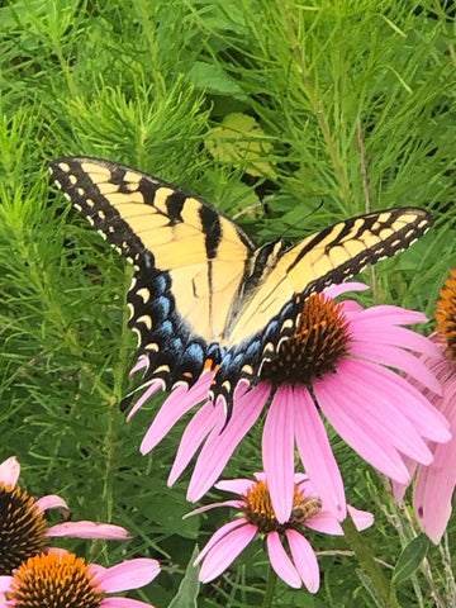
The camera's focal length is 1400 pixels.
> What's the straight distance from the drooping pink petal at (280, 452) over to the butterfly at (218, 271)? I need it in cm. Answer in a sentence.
The distance from the drooping pink petal at (280, 452) to the butterfly at (218, 271) is 7.2 cm.
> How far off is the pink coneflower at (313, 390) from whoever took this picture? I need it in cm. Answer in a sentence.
The range from the camera to the pink coneflower at (313, 390) is 33.0 cm.
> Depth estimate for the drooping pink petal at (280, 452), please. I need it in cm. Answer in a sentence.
Measured from the camera, the drooping pink petal at (280, 452) is 31.2 cm away.
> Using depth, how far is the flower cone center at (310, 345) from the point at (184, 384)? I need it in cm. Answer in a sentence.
distance from the flower cone center at (310, 345) to the point at (184, 384) is roughly 3.2 cm
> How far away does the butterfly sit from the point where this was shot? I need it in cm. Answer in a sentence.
The distance between the lens and the butterfly is 36.9 cm.
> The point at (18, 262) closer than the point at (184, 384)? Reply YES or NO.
NO
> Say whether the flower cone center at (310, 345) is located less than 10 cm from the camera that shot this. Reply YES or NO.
NO
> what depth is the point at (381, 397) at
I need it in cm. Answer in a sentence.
The photo places the point at (381, 397) at a depth of 31.4 cm.
